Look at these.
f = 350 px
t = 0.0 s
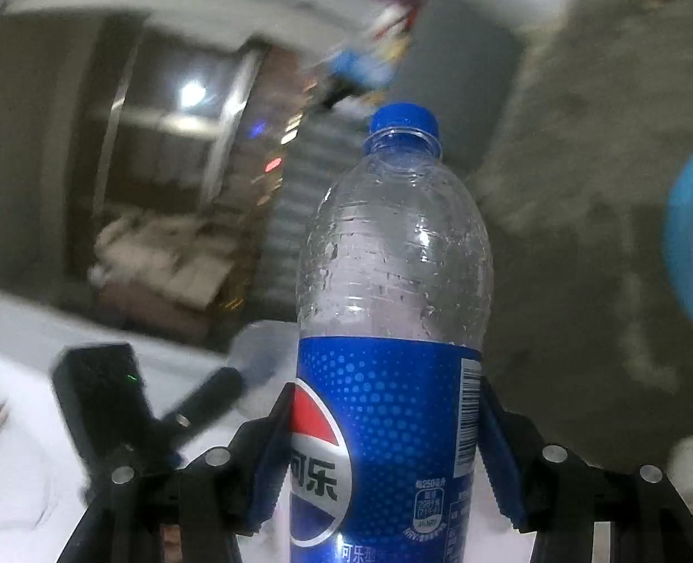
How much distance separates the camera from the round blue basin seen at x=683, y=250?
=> 25.3 cm
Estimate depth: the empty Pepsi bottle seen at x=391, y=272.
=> 9.6 cm
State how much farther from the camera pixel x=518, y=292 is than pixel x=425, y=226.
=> 68.0 cm
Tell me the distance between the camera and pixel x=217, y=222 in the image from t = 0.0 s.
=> 249.8 cm
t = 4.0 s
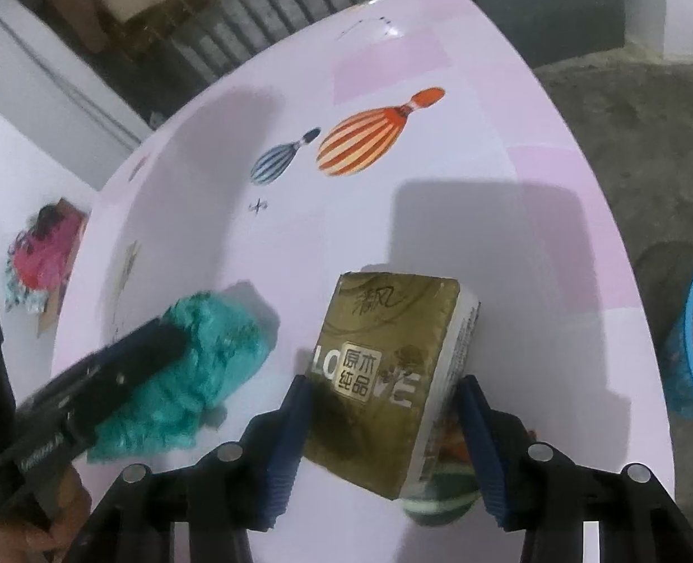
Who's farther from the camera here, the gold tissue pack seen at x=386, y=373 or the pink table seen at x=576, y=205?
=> the pink table
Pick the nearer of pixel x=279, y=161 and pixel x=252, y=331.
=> pixel x=252, y=331
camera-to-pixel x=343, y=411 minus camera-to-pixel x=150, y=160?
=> -31.2 cm
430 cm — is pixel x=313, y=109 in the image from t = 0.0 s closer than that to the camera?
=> yes
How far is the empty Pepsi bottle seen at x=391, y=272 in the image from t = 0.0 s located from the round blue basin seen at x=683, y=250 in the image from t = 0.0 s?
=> 40.4 cm
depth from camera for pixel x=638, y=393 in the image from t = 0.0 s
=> 41.0 cm
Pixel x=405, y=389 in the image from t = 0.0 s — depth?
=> 8.6 cm
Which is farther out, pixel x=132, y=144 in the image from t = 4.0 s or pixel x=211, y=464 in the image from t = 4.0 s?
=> pixel x=132, y=144 in the image from t = 4.0 s
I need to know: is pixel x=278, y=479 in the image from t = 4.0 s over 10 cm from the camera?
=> no
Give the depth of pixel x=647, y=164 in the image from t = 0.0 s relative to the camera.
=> 47.2 cm
